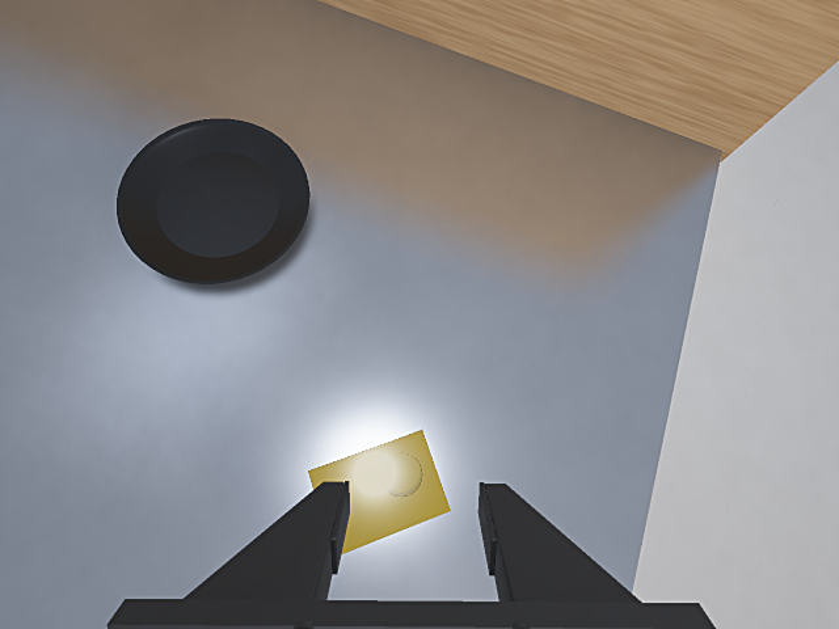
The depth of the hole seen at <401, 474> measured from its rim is 5 millimetres.
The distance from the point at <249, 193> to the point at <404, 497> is 350 millimetres.
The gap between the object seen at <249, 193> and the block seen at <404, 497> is 197 millimetres.
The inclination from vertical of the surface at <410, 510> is 90°.
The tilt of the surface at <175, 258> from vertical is 69°.
